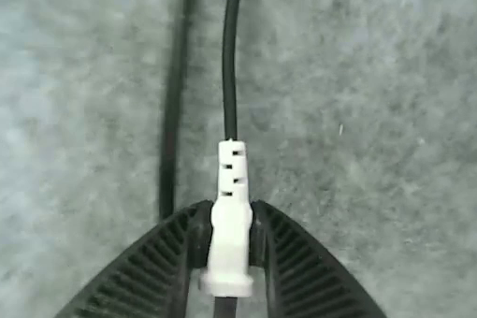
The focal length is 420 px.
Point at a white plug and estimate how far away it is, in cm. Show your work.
Pixel: (226, 278)
Endpoints: (227, 140), (227, 296)
Apparent size = 296 - 140 = 156 px
Real size ≈ 4.3 cm
Distance = focal length × real size / apparent size = 420 × 4.3 / 156 = 11.6 cm
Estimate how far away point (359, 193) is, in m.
0.129
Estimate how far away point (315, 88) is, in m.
0.124
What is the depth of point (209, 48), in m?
0.124
